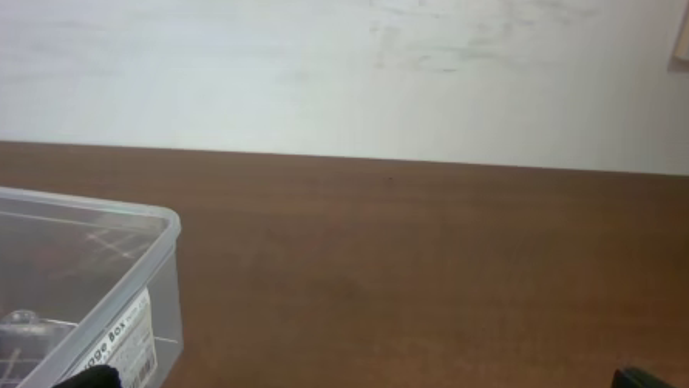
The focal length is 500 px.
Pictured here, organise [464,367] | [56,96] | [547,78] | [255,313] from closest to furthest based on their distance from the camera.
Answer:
[464,367]
[255,313]
[547,78]
[56,96]

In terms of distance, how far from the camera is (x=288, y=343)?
1.131 feet

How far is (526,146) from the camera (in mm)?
613

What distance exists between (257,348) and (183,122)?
1.236ft

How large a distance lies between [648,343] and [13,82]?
0.721 meters

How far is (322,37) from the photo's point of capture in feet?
1.875

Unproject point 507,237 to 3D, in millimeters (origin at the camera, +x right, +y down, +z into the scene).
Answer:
(156, 41, 472)

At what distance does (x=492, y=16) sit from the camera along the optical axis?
54.7 centimetres

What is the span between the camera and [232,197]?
53.4cm

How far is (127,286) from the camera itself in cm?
24.3

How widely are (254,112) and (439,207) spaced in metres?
0.257

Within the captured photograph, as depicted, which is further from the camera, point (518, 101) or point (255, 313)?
point (518, 101)

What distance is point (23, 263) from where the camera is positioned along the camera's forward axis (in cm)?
35.0

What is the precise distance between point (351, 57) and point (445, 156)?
168mm

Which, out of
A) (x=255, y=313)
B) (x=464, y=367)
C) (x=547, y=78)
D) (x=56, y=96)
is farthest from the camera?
(x=56, y=96)

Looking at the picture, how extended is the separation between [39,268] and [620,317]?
16.69 inches

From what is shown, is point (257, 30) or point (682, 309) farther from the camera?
point (257, 30)

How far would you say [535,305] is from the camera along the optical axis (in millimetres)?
384

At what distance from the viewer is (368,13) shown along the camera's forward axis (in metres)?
0.556

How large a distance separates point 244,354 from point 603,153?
500 mm

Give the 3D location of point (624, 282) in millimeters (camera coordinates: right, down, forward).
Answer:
(238, 75, 413)

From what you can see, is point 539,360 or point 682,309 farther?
point 682,309

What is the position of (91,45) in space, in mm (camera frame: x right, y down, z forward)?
(-293, -172, 596)
